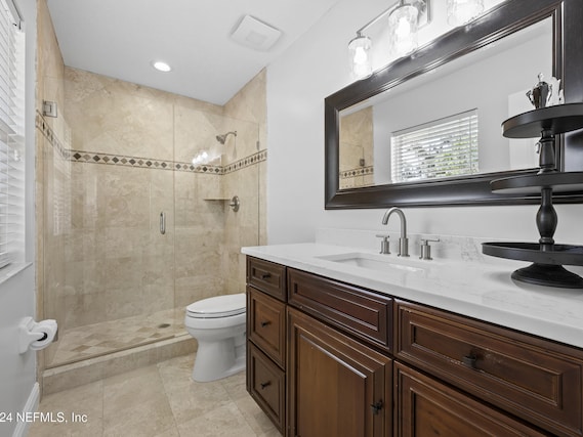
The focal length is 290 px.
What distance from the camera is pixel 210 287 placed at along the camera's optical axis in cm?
304

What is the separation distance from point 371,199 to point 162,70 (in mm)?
2220

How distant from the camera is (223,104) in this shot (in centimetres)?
329

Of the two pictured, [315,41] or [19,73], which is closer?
[19,73]

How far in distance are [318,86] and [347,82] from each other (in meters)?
0.28

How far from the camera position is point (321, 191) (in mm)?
1900

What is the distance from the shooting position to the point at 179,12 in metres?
1.87

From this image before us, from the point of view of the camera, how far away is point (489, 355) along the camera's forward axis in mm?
559

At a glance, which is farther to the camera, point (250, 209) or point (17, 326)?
point (250, 209)

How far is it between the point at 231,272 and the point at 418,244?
82.3 inches

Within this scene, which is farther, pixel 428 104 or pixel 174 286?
pixel 174 286

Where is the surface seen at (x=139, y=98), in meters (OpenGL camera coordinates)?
(-1.45, 1.15, -2.83)

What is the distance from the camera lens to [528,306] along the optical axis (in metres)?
0.54

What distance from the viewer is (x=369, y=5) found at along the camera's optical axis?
153 cm

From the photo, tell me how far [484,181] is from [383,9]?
104cm

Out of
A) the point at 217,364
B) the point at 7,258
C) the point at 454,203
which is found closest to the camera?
the point at 454,203

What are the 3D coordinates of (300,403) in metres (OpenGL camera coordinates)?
(0.04, -0.74, -1.14)

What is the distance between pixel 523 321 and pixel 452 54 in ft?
3.65

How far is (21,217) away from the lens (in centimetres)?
146

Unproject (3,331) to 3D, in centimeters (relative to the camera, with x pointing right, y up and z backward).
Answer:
(-115, -45, -120)

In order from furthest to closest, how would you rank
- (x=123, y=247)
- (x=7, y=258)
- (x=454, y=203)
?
(x=123, y=247), (x=7, y=258), (x=454, y=203)

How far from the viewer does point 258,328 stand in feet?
4.81

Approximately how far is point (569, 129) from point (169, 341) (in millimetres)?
2546
